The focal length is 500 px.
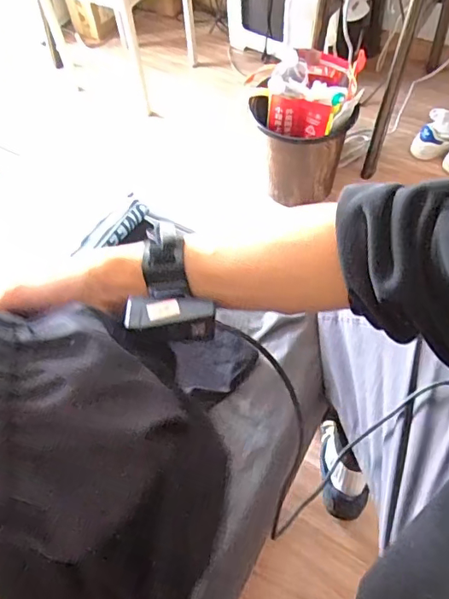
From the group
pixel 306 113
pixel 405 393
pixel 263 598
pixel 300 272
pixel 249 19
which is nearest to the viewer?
pixel 300 272

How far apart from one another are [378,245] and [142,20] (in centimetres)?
196.7

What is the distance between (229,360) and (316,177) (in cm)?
75.5

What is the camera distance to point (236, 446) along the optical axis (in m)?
0.65

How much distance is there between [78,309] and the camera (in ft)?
1.22

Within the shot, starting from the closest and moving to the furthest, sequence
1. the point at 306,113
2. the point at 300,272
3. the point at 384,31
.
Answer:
1. the point at 300,272
2. the point at 306,113
3. the point at 384,31

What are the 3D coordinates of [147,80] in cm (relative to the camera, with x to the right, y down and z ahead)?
(-26.0, -73.8, 163.1)

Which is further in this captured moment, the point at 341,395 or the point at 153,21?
the point at 153,21

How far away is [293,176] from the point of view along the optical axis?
1264mm

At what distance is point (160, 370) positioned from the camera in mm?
403

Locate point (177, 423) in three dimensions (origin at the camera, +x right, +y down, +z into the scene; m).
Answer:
(-0.032, 0.084, 0.348)

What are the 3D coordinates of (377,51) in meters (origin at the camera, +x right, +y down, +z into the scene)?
(0.517, -0.838, 1.638)

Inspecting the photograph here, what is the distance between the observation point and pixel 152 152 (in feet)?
5.36

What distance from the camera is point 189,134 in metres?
1.67

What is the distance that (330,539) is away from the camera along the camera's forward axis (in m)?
0.98

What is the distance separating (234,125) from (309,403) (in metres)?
1.24

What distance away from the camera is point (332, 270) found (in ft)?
1.25

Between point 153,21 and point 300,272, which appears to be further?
point 153,21

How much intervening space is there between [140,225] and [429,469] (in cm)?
52.4

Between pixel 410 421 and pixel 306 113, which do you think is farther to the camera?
pixel 306 113

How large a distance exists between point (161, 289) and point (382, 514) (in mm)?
351

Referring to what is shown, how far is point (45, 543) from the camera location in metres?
0.34

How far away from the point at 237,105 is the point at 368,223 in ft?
4.86
